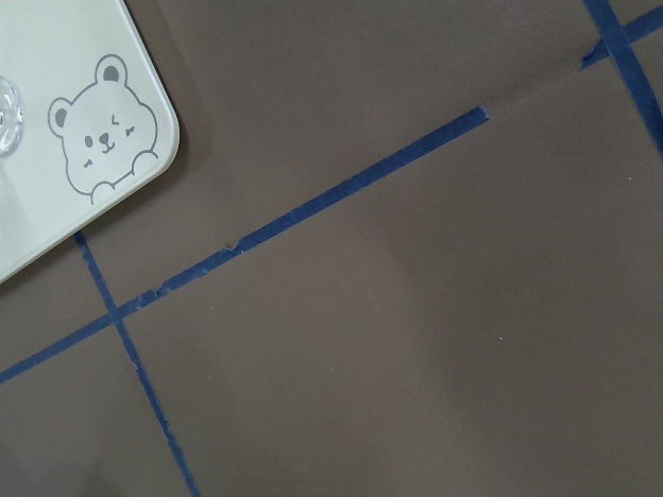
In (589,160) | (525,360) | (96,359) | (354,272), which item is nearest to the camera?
(589,160)

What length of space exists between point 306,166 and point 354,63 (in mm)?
71

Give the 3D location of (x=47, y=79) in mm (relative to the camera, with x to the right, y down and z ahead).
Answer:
(-231, -138, 397)

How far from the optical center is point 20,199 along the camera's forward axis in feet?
1.40

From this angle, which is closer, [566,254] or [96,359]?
[566,254]

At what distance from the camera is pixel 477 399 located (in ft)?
1.00

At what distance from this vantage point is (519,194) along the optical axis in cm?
28.0

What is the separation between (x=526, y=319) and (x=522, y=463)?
9.1 cm

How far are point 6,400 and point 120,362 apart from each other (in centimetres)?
16.0

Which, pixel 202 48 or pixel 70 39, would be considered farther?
pixel 70 39

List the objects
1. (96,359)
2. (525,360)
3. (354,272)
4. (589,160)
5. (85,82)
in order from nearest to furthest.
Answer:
(589,160)
(525,360)
(354,272)
(85,82)
(96,359)

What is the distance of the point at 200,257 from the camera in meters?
0.37

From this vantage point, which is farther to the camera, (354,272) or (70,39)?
(70,39)

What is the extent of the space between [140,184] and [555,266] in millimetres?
288

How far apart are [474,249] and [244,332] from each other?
17.5cm

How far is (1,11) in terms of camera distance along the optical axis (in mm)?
407

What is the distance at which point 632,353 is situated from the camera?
0.27 m

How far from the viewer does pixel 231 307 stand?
14.29 inches

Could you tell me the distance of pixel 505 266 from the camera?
0.29 meters

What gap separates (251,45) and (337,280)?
0.17 meters

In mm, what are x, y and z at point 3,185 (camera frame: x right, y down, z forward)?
(-289, -56, 432)

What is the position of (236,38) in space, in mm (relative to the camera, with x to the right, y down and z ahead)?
(-64, -142, 331)

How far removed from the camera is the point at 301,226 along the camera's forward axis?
333 mm
